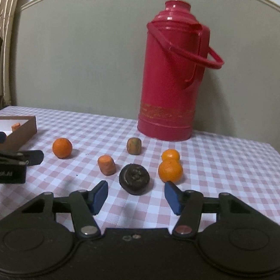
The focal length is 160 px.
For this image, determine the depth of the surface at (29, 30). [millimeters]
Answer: 488 millimeters
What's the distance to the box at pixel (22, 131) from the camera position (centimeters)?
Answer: 29.1 centimeters
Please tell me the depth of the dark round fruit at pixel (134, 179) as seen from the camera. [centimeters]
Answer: 21.1 centimeters
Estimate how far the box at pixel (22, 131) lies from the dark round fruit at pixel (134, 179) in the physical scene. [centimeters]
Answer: 27.9 centimeters
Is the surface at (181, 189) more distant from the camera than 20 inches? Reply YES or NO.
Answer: NO
